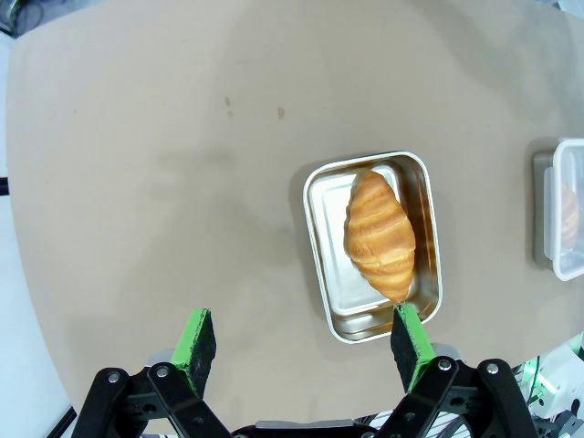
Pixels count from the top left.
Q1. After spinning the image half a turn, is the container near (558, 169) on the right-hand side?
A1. No

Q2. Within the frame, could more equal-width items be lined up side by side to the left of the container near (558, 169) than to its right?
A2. Yes

